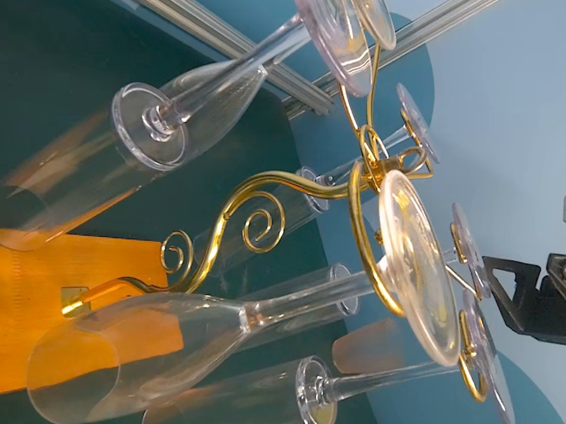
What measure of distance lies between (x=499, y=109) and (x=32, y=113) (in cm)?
69.3

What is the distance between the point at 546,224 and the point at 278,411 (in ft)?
2.042

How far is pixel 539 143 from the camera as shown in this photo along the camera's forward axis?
689 mm

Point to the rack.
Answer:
(275, 178)

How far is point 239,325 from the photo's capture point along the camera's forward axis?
19.5cm

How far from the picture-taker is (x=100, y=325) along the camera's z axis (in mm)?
227

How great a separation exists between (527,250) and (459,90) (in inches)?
11.63

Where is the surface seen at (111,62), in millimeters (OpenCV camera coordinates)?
(-207, -172, 544)

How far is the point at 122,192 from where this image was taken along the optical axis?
0.798 feet

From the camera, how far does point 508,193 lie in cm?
71.6

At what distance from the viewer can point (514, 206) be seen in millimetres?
711

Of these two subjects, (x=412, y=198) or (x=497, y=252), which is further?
(x=497, y=252)

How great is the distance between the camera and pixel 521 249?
0.706 metres

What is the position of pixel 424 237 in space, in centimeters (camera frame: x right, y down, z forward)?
(5.8, 1.0, 16.9)

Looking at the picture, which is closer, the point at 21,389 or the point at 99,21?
the point at 21,389

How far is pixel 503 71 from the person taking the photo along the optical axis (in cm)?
71.8

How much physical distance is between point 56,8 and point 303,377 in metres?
0.470

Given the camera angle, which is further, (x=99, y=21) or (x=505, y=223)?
(x=505, y=223)
